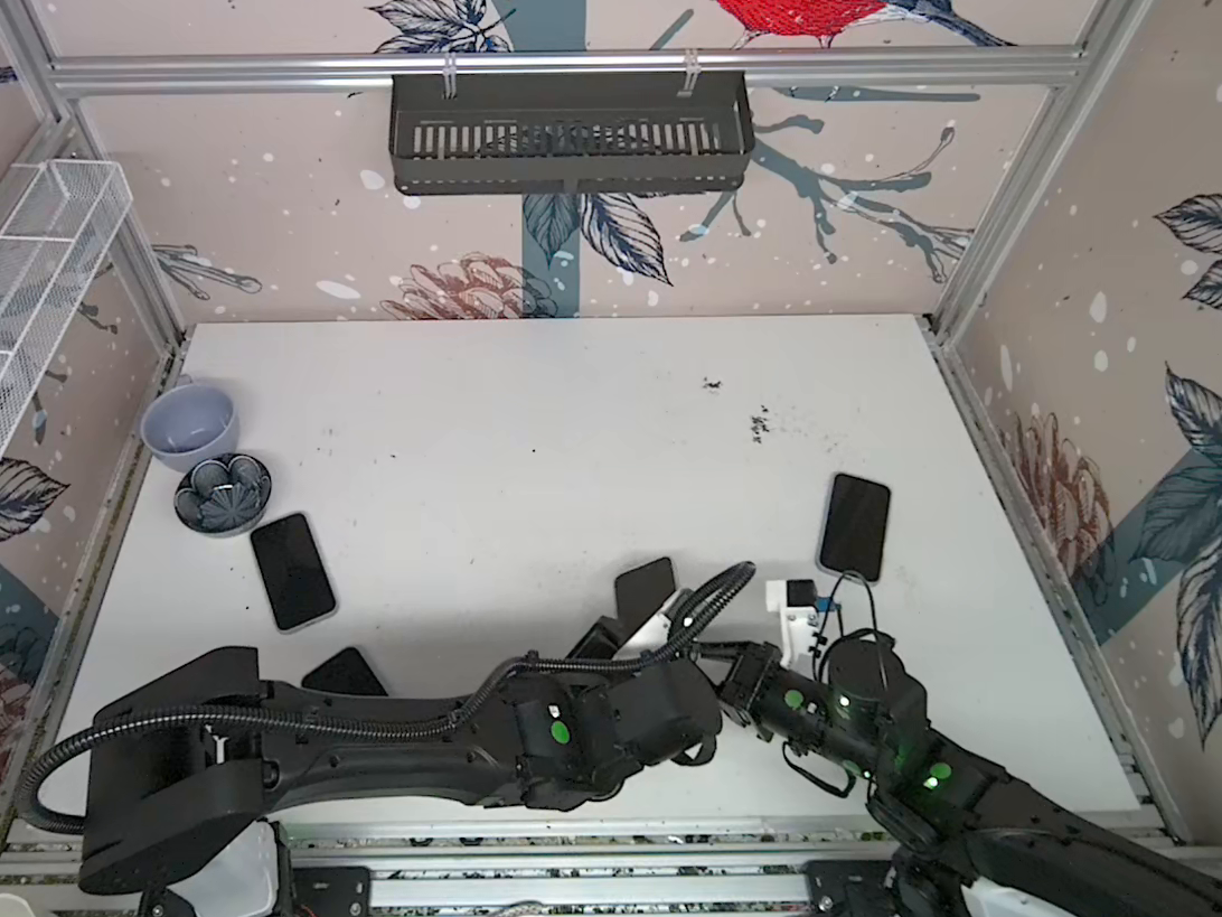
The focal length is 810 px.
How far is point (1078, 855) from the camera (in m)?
0.542
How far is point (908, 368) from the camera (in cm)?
120.8
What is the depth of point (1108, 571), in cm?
94.1
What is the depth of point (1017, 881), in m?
0.579
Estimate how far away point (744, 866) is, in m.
0.779
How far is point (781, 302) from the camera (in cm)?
128.4
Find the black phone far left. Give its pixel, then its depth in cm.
(300, 590), 95.8 cm
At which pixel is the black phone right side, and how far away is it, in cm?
(854, 532), 98.8 cm
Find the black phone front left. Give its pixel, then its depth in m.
(346, 670), 0.894 m
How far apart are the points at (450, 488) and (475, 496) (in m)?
0.038
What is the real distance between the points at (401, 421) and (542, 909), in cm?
61.3
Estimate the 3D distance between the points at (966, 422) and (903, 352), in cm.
13.9
